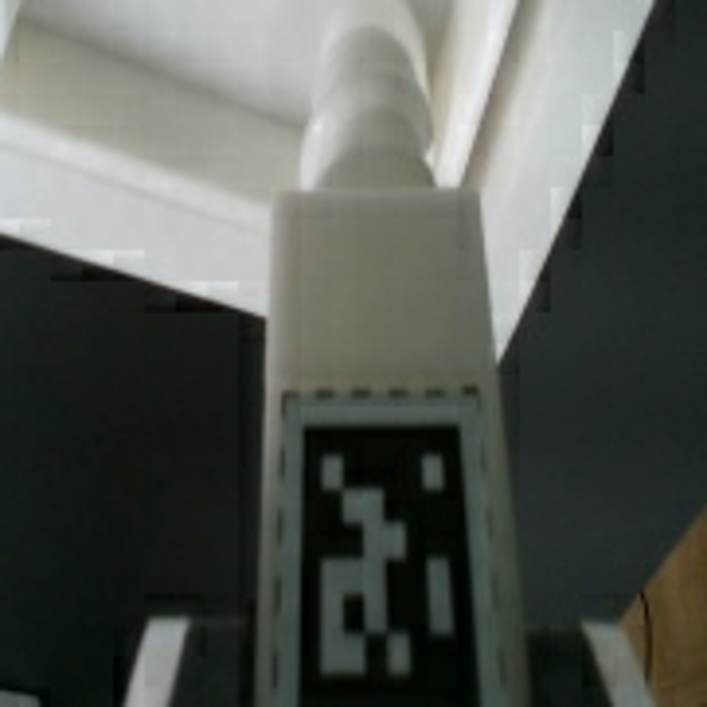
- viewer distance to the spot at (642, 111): 20.2 centimetres
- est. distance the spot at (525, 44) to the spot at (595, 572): 21.3 centimetres
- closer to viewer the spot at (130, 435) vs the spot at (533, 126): the spot at (533, 126)
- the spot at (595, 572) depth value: 32.4 centimetres
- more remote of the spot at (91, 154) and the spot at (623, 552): the spot at (623, 552)
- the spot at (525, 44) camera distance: 15.9 centimetres
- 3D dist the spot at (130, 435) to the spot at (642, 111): 21.2 centimetres
